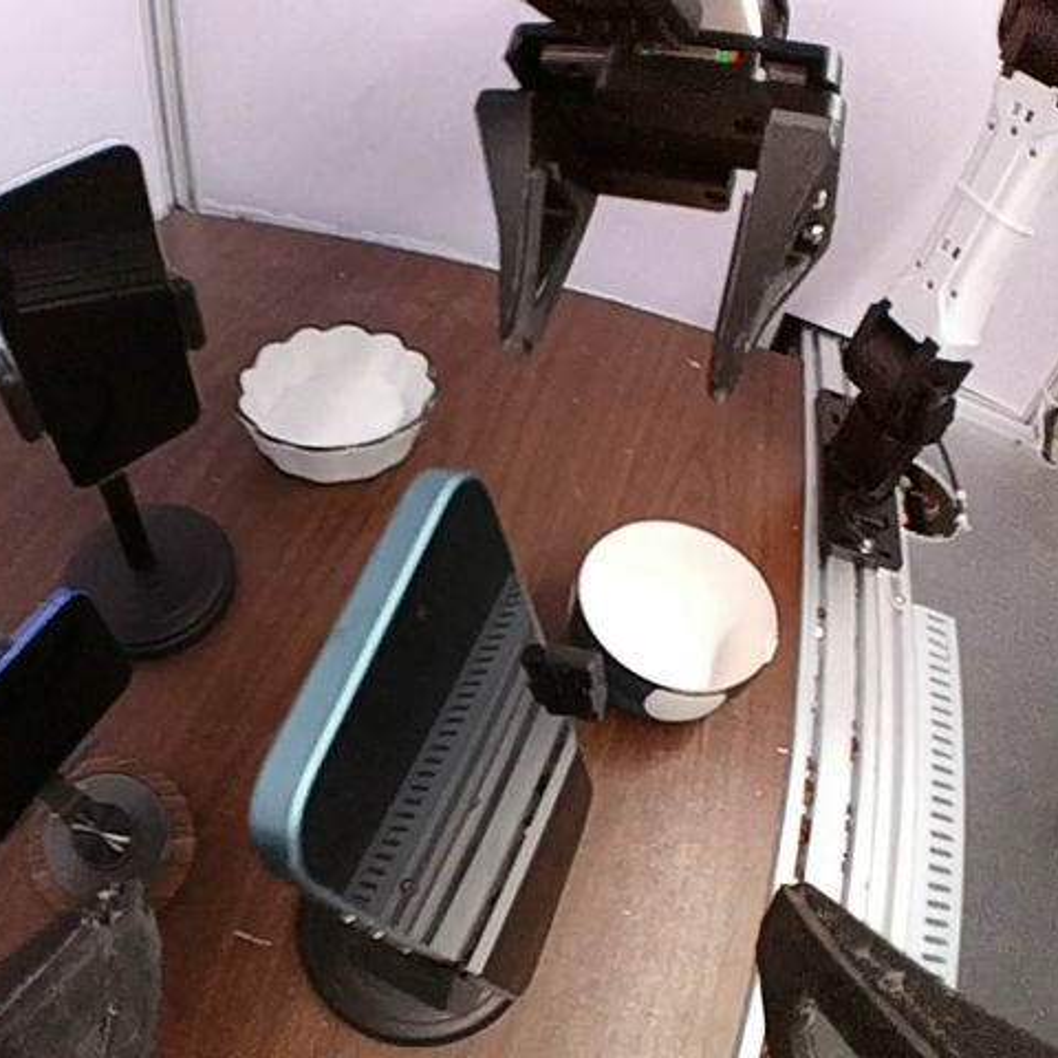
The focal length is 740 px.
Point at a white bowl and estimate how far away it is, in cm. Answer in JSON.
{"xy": [336, 402], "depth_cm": 54.1}
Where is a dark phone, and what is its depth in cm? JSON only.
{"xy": [62, 243], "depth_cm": 22.3}
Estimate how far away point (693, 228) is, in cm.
61.7
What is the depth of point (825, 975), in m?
0.074
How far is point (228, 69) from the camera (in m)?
0.668
